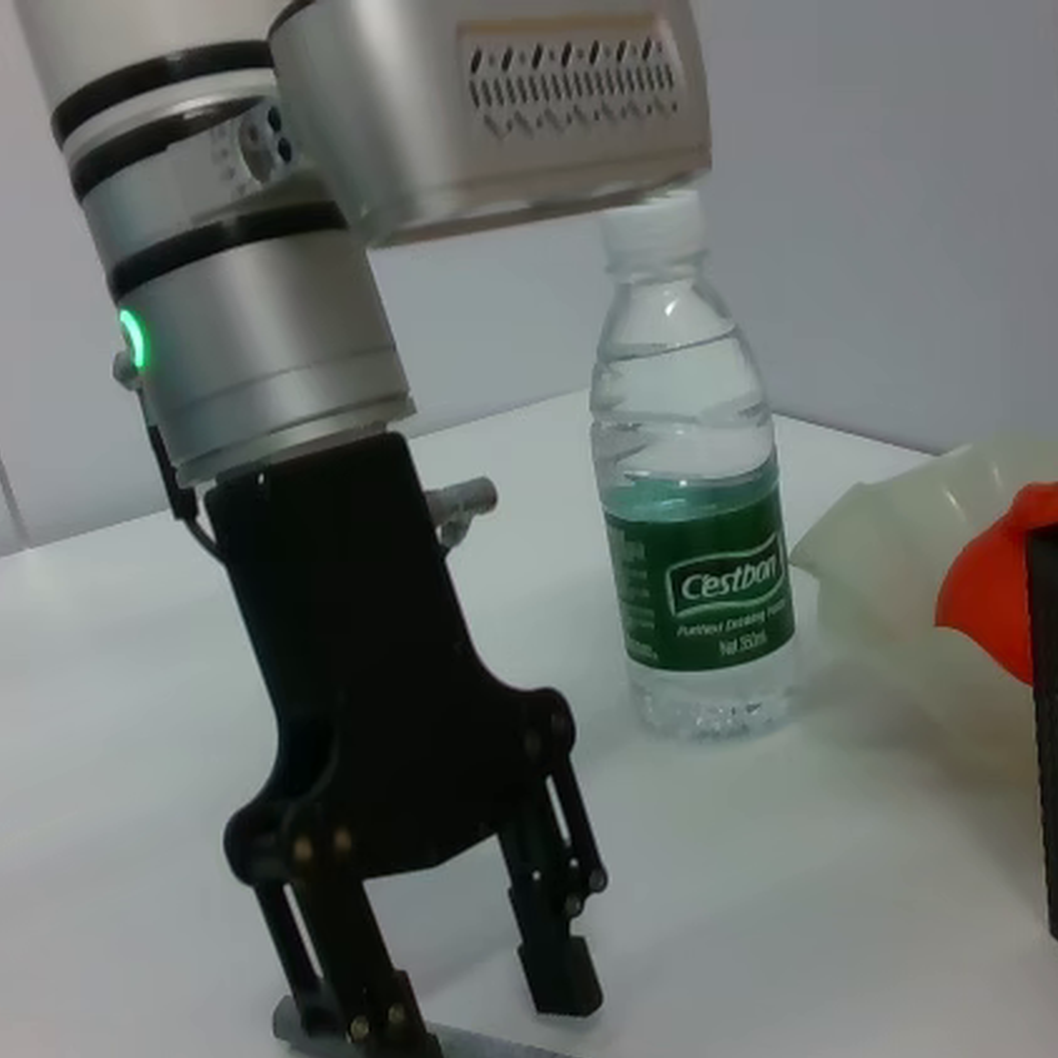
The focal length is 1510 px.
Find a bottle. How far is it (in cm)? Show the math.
Position in the image: (693, 542)
Endpoints: (595, 477), (776, 454)
Size in the image = √((776 − 595)² + (477 − 454)²) = 182 px
Real size ≈ 5.9 cm
Depth = focal length × real size / size in the image = 1510 × 5.9 / 182 = 49.0 cm
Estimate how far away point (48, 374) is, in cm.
88.3
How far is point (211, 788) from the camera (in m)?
0.555
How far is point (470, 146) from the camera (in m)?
0.272
